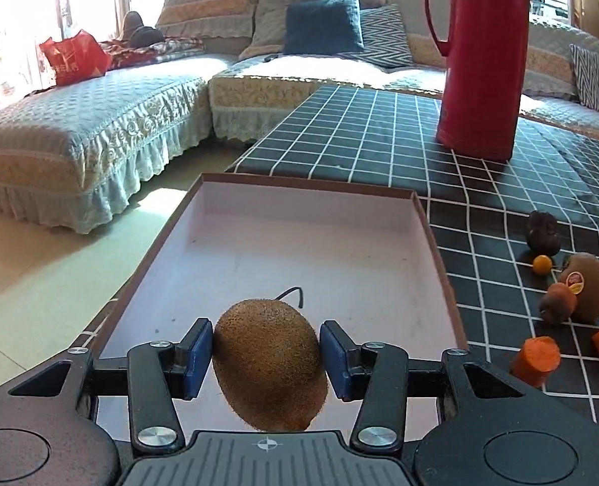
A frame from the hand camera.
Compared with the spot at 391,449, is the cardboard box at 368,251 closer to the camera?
no

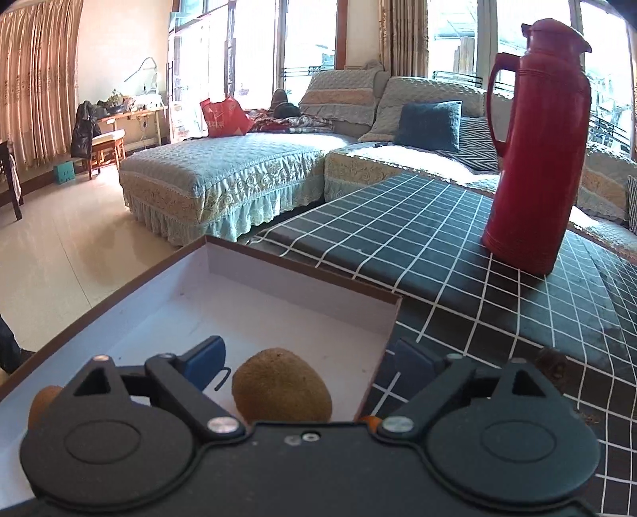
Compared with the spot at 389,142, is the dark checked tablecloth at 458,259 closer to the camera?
yes

